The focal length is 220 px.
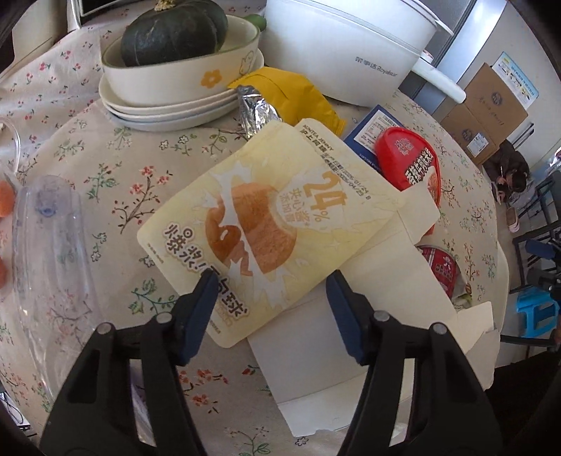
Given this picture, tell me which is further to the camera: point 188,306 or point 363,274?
point 363,274

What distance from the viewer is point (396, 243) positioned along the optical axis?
0.12 metres

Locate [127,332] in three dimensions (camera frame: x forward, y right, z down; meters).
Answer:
(0.064, -0.058, 0.045)

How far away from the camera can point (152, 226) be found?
120 mm

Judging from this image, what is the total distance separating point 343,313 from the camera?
0.09 meters

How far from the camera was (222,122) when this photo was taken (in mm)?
185

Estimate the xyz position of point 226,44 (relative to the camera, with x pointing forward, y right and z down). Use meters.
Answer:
(0.146, -0.041, -0.162)

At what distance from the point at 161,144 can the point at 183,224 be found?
0.09 meters

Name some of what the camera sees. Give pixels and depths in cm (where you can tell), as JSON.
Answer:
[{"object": "dark green squash", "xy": [174, 31]}, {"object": "cream bowl", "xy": [182, 75], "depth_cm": 11.8}]

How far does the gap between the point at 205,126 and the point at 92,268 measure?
0.15m

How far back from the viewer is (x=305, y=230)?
0.390ft

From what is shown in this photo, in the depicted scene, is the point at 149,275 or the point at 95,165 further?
the point at 95,165

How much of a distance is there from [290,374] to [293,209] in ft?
0.32

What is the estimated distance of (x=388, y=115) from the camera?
8.46 inches

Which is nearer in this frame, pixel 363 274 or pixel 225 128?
pixel 363 274

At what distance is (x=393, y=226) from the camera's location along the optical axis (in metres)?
0.12

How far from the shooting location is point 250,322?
11.5 cm
